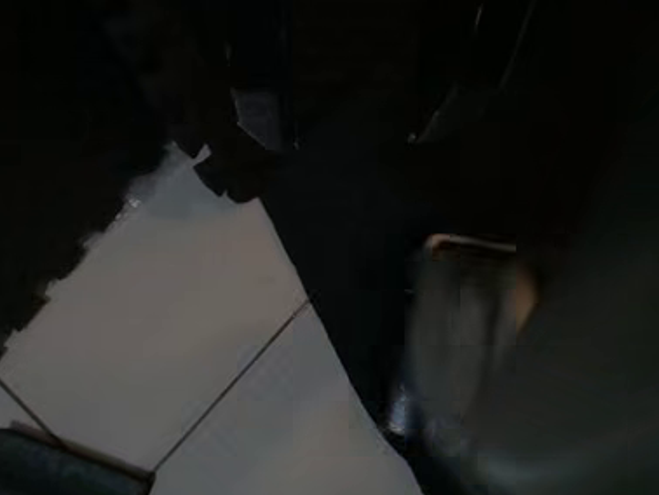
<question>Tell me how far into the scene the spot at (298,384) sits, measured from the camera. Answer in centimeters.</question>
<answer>57.4 cm.</answer>
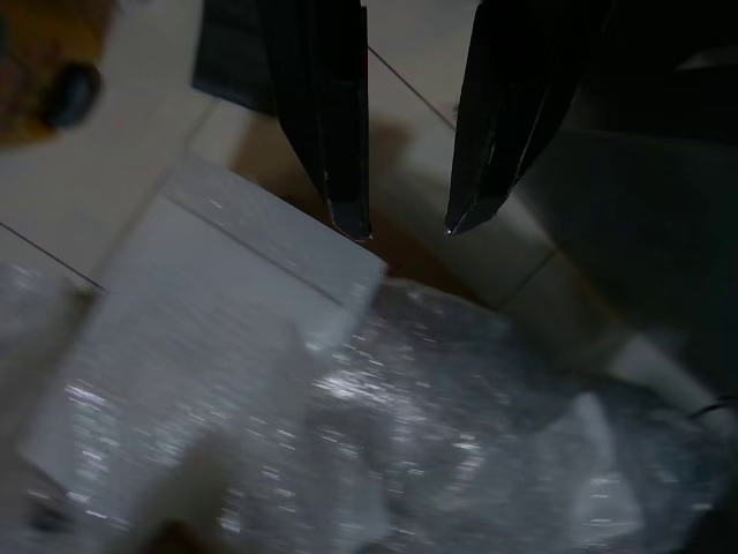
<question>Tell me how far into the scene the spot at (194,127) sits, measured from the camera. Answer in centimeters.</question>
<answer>73.9 cm.</answer>
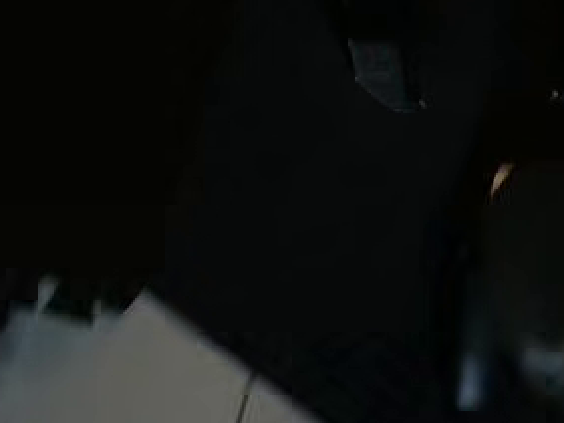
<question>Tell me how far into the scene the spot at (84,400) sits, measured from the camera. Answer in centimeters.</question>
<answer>58.9 cm.</answer>
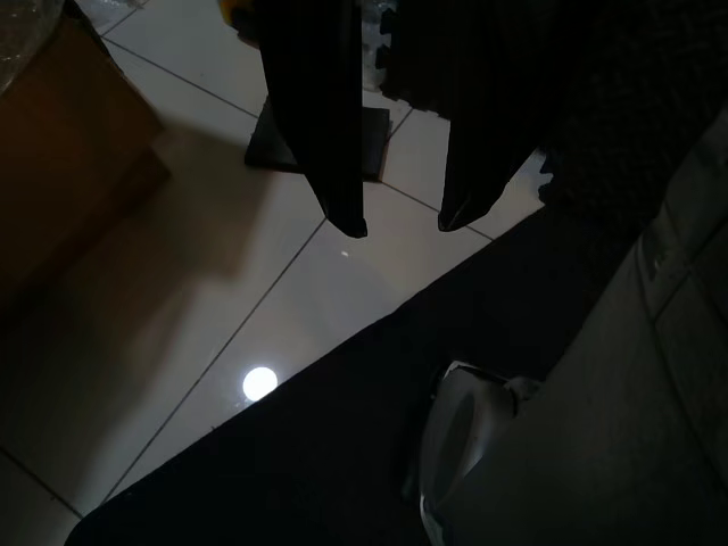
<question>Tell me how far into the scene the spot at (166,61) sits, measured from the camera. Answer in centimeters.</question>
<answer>79.7 cm.</answer>
